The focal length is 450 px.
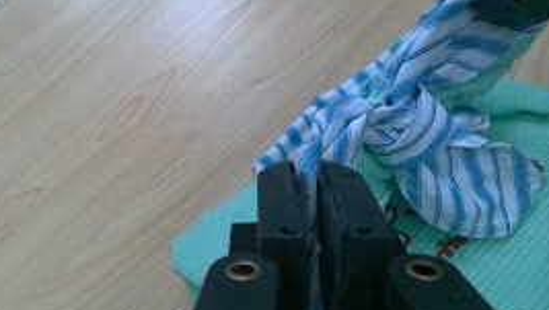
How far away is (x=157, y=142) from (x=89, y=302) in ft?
0.281

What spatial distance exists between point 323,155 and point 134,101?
17.9 centimetres

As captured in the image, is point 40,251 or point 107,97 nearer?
point 40,251

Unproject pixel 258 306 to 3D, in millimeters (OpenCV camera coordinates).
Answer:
(-2, 21, 62)

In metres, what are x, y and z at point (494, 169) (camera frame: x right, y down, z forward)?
(0.079, 0.005, 0.163)

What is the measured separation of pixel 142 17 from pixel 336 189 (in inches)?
9.89

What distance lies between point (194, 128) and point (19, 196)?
0.098 meters

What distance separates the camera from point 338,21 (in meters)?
0.264

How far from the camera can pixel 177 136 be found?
233 millimetres

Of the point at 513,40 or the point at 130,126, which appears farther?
the point at 130,126

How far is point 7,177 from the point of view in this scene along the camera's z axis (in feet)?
0.772

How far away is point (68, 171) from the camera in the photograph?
231 mm

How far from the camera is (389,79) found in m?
0.128

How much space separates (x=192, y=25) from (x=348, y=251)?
0.784ft

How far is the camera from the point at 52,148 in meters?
0.242

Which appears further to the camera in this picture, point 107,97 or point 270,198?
point 107,97

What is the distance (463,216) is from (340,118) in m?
0.078

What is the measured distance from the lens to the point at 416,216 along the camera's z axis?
18.4 cm

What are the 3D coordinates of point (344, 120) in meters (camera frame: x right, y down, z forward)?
(0.017, -0.008, 0.108)

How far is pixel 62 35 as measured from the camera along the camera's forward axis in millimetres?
298

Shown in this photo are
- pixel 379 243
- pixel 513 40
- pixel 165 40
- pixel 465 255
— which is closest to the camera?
pixel 379 243

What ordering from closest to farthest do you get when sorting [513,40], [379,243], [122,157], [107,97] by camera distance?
[379,243]
[513,40]
[122,157]
[107,97]

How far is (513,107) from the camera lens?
0.673 feet
